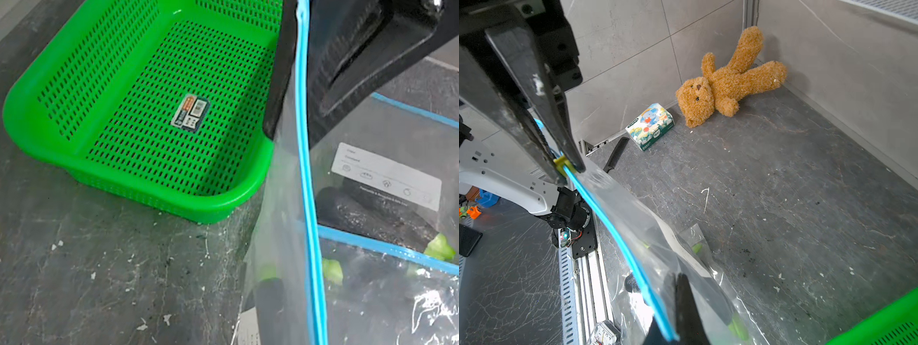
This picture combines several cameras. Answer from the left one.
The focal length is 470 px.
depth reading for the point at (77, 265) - 53.9 centimeters
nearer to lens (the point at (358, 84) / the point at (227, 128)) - the point at (358, 84)
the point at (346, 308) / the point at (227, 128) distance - 27.1 centimeters
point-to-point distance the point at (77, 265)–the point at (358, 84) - 45.0 centimeters
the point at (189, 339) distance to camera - 49.1 centimeters
